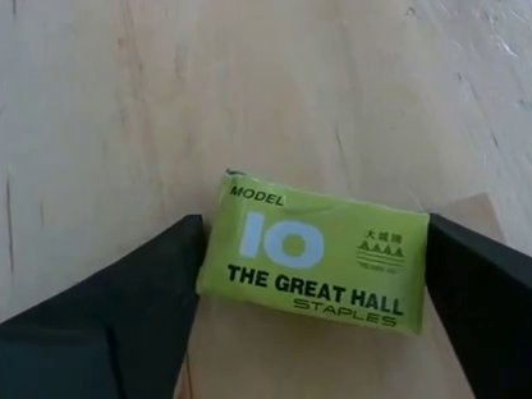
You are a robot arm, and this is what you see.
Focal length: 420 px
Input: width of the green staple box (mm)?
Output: 27 mm
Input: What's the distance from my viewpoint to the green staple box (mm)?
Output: 95 mm
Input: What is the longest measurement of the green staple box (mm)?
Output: 50 mm
